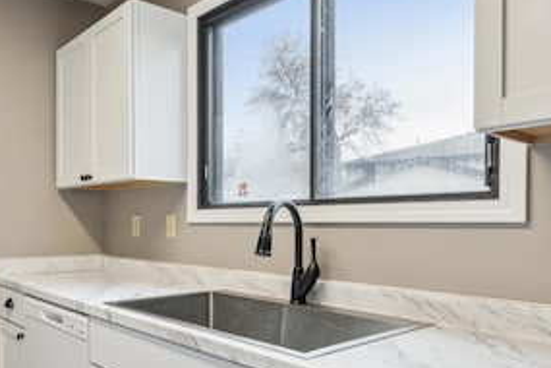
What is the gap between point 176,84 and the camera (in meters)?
2.33

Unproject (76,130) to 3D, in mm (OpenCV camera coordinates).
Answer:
(-1042, -279, 2472)

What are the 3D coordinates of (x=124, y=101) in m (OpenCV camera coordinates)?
(-0.68, -0.36, 2.18)

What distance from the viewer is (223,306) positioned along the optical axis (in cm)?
193

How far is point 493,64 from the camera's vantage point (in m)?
1.17

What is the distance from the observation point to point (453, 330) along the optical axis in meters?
1.41

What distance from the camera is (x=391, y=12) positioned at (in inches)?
71.7

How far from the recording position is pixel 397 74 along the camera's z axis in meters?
1.79

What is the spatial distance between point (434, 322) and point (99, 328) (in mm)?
999

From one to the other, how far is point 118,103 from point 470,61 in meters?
1.37

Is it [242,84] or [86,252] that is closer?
[242,84]

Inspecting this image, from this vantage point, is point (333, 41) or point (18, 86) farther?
point (18, 86)

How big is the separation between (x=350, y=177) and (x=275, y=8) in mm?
791

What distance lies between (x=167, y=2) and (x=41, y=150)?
1.01 m

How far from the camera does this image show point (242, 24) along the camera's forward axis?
2.28 meters

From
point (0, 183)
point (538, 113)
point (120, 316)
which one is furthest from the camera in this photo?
point (0, 183)

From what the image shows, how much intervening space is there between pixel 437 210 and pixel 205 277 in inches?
39.0

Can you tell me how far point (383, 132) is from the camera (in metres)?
1.80

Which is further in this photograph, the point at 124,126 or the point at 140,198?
the point at 140,198

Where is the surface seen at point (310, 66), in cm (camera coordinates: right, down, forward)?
(10, -43, 200)

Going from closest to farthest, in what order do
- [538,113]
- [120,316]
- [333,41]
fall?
[538,113]
[120,316]
[333,41]

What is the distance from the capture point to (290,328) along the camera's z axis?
171cm

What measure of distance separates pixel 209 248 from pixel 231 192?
272 millimetres
